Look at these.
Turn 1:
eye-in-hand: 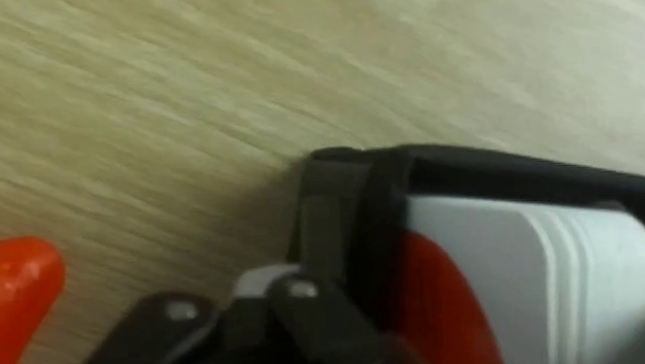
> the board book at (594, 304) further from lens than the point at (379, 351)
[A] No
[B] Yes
[B] Yes
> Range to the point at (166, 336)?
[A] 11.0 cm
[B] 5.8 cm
[A] 11.0 cm
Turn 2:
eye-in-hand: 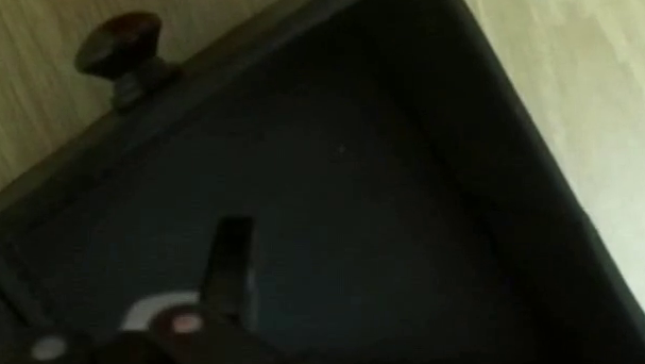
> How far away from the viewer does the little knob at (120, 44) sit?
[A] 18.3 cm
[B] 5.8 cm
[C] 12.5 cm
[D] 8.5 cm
[A] 18.3 cm
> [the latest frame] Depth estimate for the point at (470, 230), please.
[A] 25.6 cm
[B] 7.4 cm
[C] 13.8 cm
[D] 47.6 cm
[A] 25.6 cm
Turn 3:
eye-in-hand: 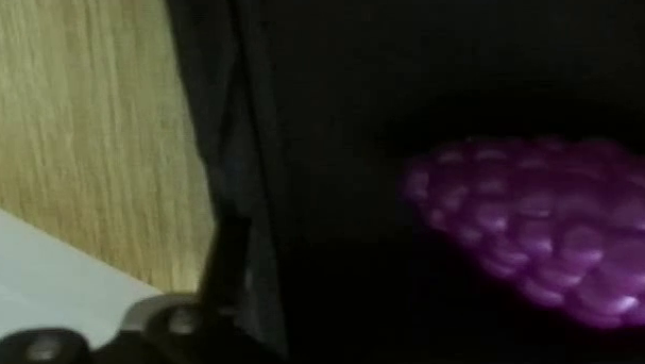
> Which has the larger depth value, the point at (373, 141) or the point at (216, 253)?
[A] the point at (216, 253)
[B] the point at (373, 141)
[B] the point at (373, 141)
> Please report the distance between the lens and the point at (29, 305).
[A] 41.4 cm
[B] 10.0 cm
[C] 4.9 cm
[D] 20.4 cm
[D] 20.4 cm
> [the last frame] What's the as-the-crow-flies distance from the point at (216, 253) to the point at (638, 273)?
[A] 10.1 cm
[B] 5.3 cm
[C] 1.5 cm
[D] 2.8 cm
[A] 10.1 cm
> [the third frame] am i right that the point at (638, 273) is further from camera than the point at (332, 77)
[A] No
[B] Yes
[A] No
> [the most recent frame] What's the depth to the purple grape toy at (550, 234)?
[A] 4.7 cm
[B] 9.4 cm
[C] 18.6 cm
[C] 18.6 cm
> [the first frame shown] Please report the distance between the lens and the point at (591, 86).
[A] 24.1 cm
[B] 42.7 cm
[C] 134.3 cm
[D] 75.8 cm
[A] 24.1 cm
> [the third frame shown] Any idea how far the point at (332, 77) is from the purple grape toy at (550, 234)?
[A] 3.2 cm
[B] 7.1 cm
[B] 7.1 cm
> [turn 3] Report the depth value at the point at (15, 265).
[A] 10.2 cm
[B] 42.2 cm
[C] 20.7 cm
[C] 20.7 cm
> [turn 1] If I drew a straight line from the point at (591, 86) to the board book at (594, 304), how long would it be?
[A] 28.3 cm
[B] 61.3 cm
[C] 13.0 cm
[C] 13.0 cm
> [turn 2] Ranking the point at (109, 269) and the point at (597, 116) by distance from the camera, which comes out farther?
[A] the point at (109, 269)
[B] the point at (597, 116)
[B] the point at (597, 116)
